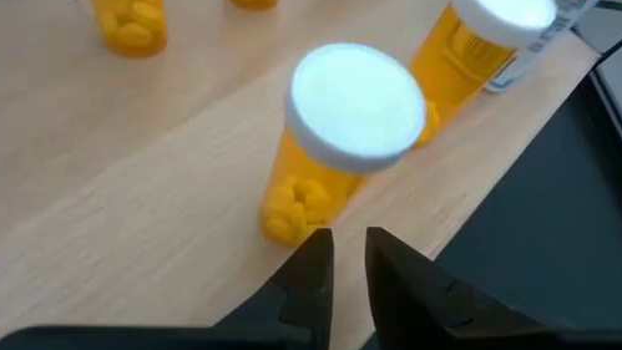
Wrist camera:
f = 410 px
Find the depth of the white cap @ 338,137. [meters] Answer in JSON.
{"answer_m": 0.07}
Tell me the distance from the viewpoint to pixel 75,87. [meters] Answer in JSON.
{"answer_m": 0.13}
whether pixel 46,117 is farther from the viewer than pixel 345,136
Answer in JSON.
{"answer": true}
Work out how far pixel 298,13 is from the camera's viewpoint. [meters] Answer in JSON.
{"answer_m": 0.17}
So how far is pixel 345,136 from pixel 155,279? [meters] Answer in JSON.
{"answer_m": 0.07}
How far off is pixel 173,57 from whoever took this picture? [meters] Answer in JSON.
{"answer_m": 0.14}
Estimate the distance from the camera to pixel 155,279. [meters] Answer in JSON.
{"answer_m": 0.11}
Please tell me the depth of pixel 345,70 as seen from the camera. [meters] Answer in JSON.
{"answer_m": 0.08}
